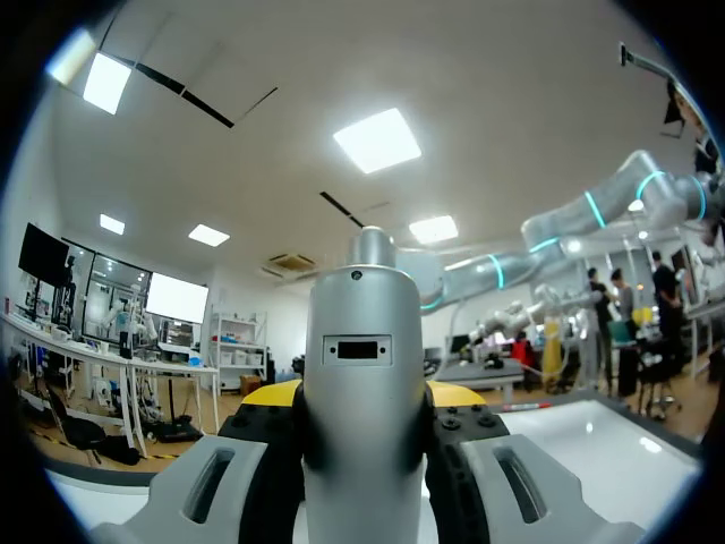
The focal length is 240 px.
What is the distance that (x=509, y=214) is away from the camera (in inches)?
113.46

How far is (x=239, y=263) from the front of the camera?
4.295 meters

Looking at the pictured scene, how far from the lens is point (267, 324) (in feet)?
16.056

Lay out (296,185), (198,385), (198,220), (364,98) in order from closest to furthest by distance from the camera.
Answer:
(364,98) < (198,385) < (296,185) < (198,220)

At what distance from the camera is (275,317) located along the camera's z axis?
5.103 meters

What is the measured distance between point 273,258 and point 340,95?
10.907 ft

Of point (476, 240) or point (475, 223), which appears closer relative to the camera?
point (475, 223)

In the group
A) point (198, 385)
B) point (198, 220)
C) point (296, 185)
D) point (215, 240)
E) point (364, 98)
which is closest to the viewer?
point (364, 98)

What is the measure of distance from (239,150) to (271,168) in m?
0.403

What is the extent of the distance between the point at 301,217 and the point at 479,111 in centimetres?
243.6

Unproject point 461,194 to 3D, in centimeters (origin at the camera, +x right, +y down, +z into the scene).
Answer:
(111.4, -102.8, 258.4)

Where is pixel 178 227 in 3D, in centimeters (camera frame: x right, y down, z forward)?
(-294.9, -82.9, 280.6)

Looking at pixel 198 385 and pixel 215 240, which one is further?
pixel 215 240

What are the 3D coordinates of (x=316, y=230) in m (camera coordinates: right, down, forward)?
(-0.743, -0.719, 3.360)

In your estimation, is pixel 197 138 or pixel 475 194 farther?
pixel 475 194

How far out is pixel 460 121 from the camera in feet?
5.286

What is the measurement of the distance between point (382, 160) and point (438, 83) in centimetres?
89.3

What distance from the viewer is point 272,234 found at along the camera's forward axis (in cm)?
336.8

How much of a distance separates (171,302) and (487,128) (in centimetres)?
318.3

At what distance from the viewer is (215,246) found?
11.567 feet

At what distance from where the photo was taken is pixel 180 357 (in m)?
1.446

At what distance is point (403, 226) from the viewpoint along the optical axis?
3.313 meters

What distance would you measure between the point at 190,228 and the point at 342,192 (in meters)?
2.465
